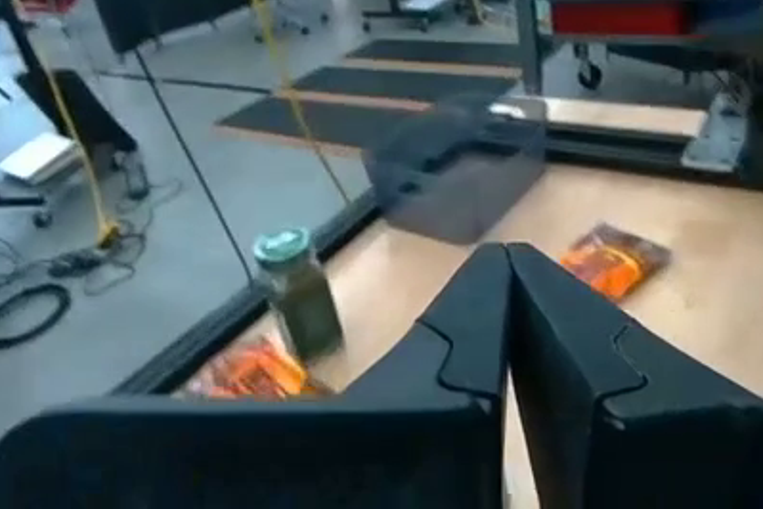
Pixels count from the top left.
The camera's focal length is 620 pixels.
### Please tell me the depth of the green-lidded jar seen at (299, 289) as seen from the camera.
47.6 cm

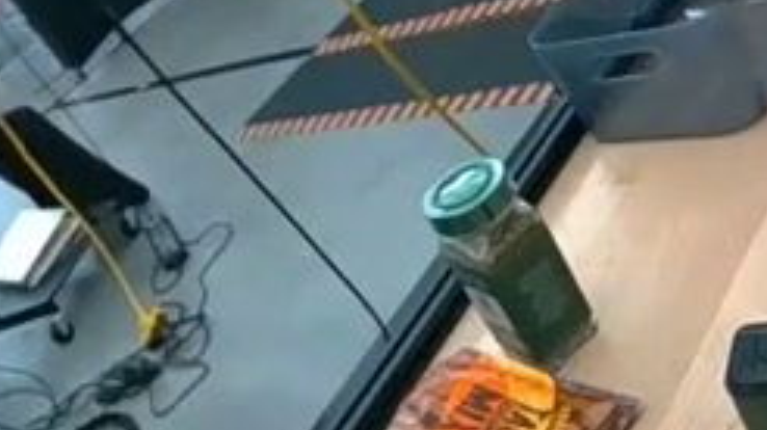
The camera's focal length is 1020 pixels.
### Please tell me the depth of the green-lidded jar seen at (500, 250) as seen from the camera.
48.6 cm

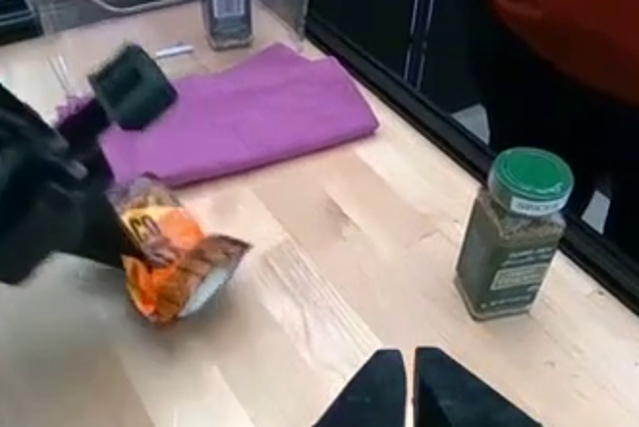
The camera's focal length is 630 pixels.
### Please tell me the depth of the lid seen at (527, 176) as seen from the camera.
34.2 cm

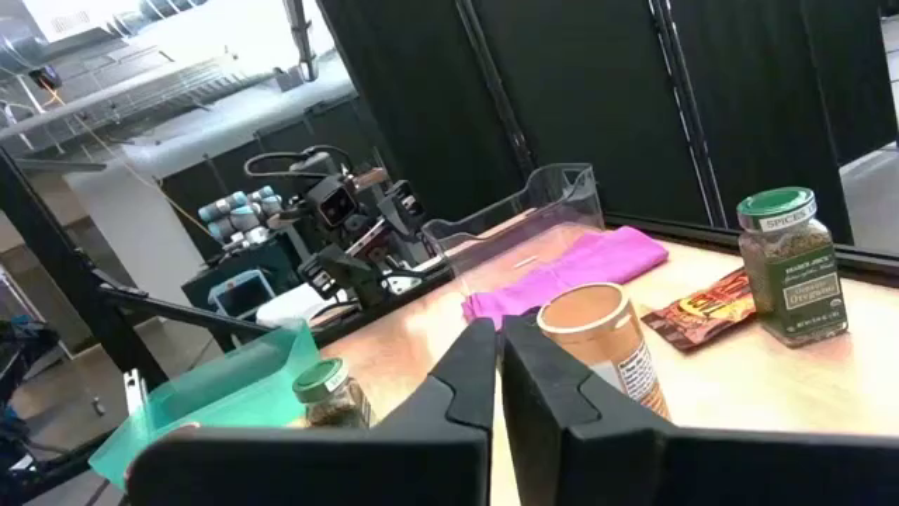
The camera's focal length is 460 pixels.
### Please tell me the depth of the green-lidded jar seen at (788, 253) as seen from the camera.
30.5 cm

